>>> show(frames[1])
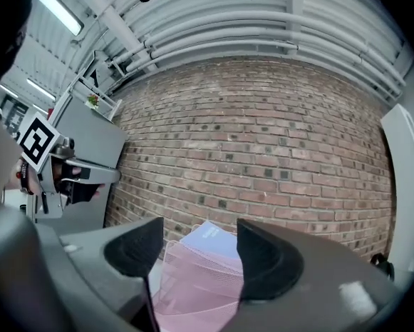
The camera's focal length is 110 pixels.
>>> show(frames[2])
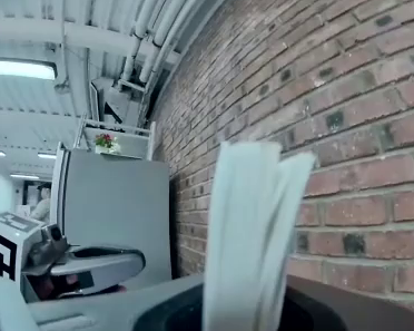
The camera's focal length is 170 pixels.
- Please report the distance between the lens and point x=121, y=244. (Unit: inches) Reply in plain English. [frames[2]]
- About 28.2 inches from the camera.
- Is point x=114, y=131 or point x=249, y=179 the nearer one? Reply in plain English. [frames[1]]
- Point x=249, y=179.
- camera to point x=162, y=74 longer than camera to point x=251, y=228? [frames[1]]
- yep
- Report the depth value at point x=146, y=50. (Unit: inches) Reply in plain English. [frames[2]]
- The camera is 52.1 inches from point x=146, y=50.
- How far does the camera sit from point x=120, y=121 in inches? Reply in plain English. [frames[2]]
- Its depth is about 77.1 inches.
